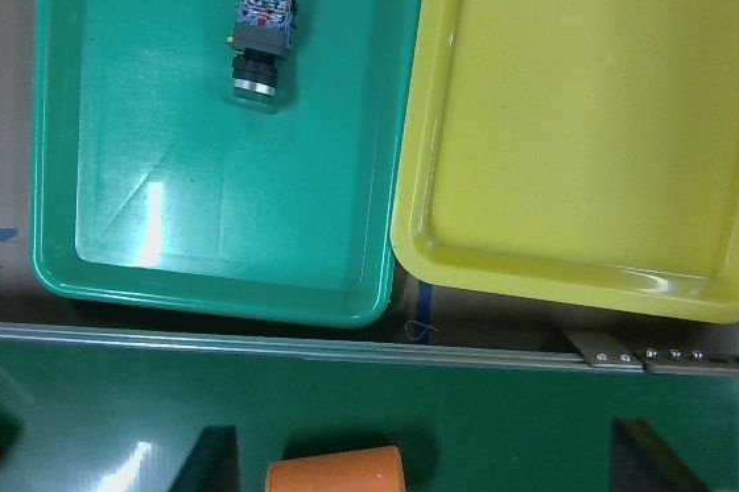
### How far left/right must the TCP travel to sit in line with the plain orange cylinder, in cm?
left 3.5

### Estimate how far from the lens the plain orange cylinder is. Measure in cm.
36.6

